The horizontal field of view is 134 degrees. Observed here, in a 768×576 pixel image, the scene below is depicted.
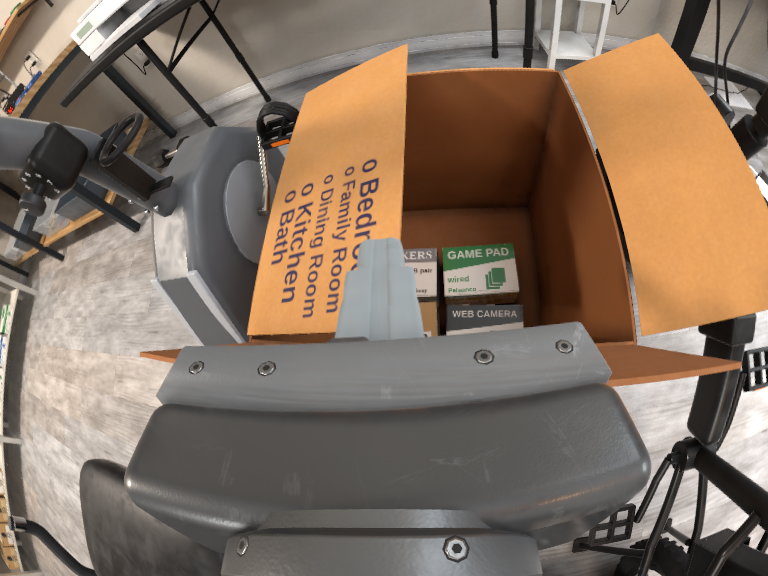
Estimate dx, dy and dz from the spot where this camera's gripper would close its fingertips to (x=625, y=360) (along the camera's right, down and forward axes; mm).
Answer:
(176, 68, 26)

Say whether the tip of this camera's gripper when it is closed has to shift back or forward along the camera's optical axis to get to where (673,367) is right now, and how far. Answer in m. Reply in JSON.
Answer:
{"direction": "back", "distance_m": 0.021}

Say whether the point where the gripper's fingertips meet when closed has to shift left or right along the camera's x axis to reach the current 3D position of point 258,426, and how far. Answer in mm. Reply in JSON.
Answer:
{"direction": "left", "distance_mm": 24}

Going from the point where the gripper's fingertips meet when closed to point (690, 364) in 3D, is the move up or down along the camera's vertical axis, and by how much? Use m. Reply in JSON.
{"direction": "down", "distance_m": 0.064}

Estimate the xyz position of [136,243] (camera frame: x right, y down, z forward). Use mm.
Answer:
(-1172, -211, 1239)

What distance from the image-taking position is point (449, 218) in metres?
0.887

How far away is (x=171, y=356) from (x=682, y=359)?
380 mm

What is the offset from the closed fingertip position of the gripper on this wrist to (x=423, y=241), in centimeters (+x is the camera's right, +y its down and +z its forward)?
(10.8, -11.1, 71.9)

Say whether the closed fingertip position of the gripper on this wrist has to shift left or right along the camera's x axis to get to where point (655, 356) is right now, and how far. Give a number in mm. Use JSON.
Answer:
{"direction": "right", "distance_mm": 209}

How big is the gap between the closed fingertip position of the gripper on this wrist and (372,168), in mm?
227

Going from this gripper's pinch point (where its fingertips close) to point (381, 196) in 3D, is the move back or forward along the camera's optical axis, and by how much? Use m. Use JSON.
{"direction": "forward", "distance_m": 0.171}

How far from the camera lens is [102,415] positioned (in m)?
0.987

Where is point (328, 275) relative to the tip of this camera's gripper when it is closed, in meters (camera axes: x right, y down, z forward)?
(-0.057, 0.003, 0.176)

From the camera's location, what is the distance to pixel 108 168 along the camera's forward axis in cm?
32.8

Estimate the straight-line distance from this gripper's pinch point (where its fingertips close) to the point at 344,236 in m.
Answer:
0.190

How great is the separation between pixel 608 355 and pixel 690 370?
0.096 meters

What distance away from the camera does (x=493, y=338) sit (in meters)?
0.075

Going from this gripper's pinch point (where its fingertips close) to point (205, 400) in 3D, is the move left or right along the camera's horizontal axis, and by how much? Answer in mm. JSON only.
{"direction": "left", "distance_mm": 40}

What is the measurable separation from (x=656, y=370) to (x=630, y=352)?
0.315 ft

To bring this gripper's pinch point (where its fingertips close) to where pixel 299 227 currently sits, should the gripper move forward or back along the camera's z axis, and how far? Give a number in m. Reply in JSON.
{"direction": "forward", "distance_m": 0.229}
